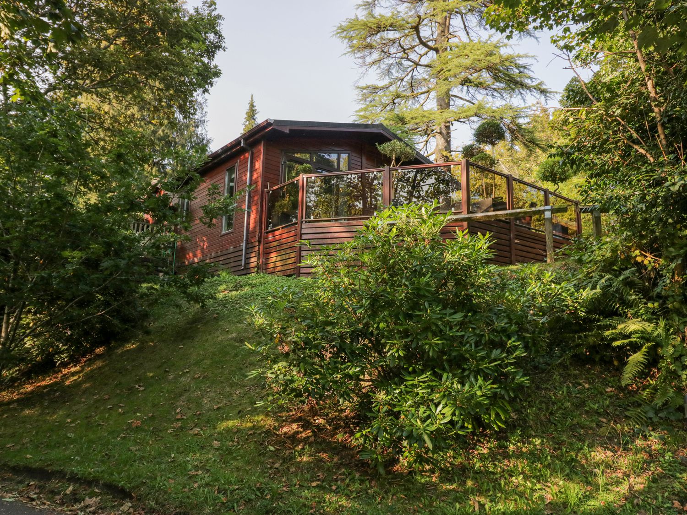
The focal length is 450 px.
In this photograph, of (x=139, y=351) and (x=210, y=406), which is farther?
(x=139, y=351)

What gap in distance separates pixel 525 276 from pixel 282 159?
1055 cm

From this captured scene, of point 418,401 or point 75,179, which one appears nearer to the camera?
point 418,401

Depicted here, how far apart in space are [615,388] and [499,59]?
17218 mm

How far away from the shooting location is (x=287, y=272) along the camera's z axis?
12047mm

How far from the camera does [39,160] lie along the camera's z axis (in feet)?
23.6

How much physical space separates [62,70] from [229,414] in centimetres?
1375

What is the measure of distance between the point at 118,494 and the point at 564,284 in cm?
551

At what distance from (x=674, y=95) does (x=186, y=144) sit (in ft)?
103

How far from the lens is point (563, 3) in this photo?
21.2 ft

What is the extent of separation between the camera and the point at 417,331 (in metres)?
4.34

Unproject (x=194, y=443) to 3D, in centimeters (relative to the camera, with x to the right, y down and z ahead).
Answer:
(-179, 223, 542)

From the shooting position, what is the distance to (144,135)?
9406 mm

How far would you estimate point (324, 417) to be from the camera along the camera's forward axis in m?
5.62

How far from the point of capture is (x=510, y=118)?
19266mm

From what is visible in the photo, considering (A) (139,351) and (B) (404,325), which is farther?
(A) (139,351)

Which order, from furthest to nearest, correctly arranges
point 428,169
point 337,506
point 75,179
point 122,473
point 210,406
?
point 428,169 → point 75,179 → point 210,406 → point 122,473 → point 337,506

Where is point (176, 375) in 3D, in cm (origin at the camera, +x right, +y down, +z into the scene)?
(-277, 195, 748)

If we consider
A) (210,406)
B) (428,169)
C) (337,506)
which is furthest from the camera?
(428,169)

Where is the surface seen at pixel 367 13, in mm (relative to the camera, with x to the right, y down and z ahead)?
(1082, -10989, 20312)

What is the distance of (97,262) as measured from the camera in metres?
8.11

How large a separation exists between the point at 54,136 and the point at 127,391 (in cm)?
430

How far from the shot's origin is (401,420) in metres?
4.16
